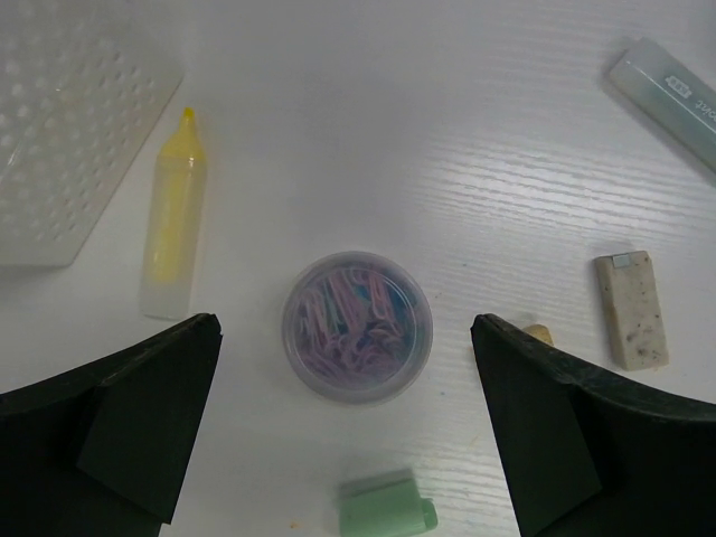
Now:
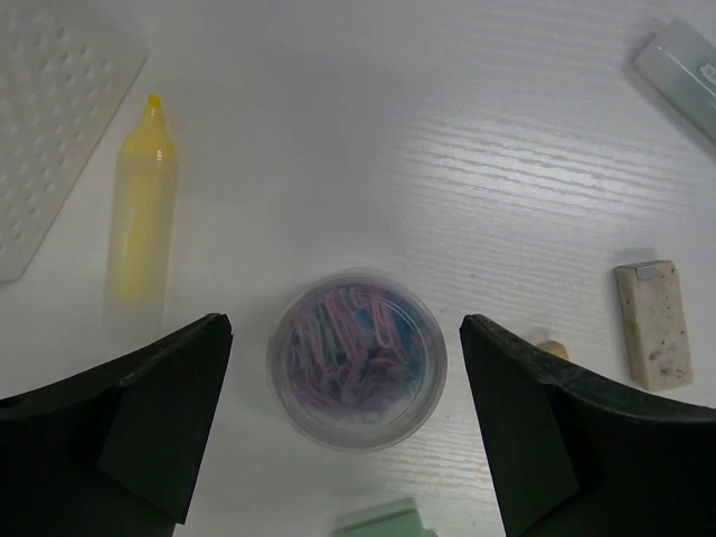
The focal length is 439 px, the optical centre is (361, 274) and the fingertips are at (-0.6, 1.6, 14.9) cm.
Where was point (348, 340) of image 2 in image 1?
[349, 313]
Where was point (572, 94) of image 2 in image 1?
[553, 103]
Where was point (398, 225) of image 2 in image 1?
[398, 219]
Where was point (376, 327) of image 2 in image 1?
[373, 301]
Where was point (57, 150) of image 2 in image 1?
[107, 153]
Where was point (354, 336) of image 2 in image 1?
[354, 309]
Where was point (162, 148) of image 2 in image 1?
[194, 153]
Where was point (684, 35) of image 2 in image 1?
[651, 51]
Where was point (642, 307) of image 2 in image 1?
[619, 292]
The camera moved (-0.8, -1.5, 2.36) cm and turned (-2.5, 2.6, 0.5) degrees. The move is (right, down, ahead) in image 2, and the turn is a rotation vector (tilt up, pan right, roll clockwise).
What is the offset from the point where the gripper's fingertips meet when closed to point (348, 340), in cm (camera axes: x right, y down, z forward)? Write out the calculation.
Same point in image 1: (349, 313)
Lens distortion: small
Without the rotation = (349, 313) rotated by (2.5, -2.6, -0.5) degrees = (329, 294)
Shift in y = 294 - 340 = -46 px
Pixels from centre = 294 - 274 = 20 px
Depth = (focal length * move down - pixels from centre * move ahead) / shift = (439 * (-1.5) - 20 * 2.36) / (-46) = (-658.5 - 47.2) / (-46) = -705.7 / (-46) = 15.3 cm
Right of the camera = (x - centre x) * depth / focal length = (348 - 361) * 15.3 / 439 = -0.5 cm
Down from the camera = (y - centre y) * depth / focal length = (340 - 274) * 15.3 / 439 = 2.3 cm
From the fingertips = (right, down, depth) - fingertips = (-0.5, 2.3, 15.3) - (-0.6, 1.6, 14.9) = (0.1, 0.7, 0.4) cm
Between the fingers? yes
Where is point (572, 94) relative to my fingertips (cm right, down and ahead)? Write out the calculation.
Same point in image 1: (553, 103)
Lens distortion: small
Without the rotation = (553, 103) rotated by (2.5, -2.6, -0.5) degrees = (531, 82)
Shift in x = 531 - 572 = -41 px
Pixels from centre = 531 - 361 = 170 px
Depth = (focal length * move right - pixels from centre * move ahead) / shift = (439 * (-0.8) - 170 * 2.36) / (-41) = (-351.2 - 401.2) / (-41) = -752.4 / (-41) = 18.4 cm
Right of the camera = (x - centre x) * depth / focal length = (572 - 361) * 18.4 / 439 = 8.8 cm
Down from the camera = (y - centre y) * depth / focal length = (94 - 274) * 18.4 / 439 = -7.5 cm
From the fingertips = (right, down, depth) - fingertips = (8.8, -7.5, 18.4) - (-0.6, 1.6, 14.9) = (9.4, -9.1, 3.5) cm
Between the fingers? no
